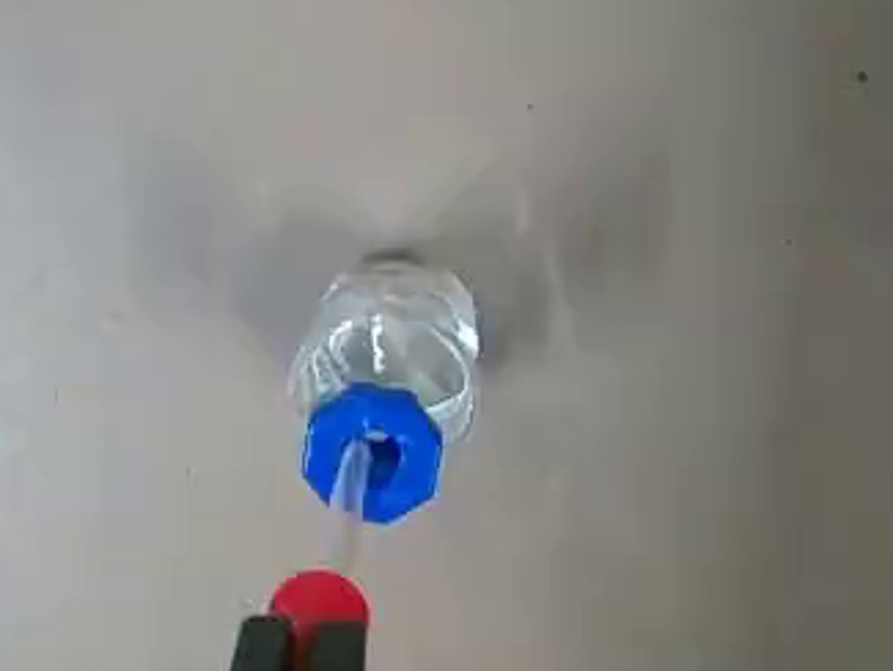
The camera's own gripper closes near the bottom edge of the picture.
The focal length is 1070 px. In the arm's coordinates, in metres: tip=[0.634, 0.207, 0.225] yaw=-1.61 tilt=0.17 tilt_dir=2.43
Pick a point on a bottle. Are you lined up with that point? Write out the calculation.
Bottle: pixel (383, 375)
Where the gripper would land: (381, 405)
Gap right in the image: about -0.001 m
Gap up in the image: about 0.002 m
Image right, in the arm's axes = (cos(yaw), sin(yaw)) = (cos(-1.61), sin(-1.61)) = (-0.039, -0.999)
Image up, in the arm's axes = (-sin(yaw), cos(yaw)) = (0.999, -0.039)
Move = gap right * image right + gap up * image up = -0.001 * (-0.039, -0.999) + 0.002 * (0.999, -0.039) = (0.002, 0.001) m
Goal = tip + move = (0.634, 0.207) + (0.002, 0.001) = (0.636, 0.208) m
Distance to move = sqrt(0.002^2 + 0.001^2) = 0.002 m
Lined up (within 0.02 m)? 0.002 < 0.02, so yes
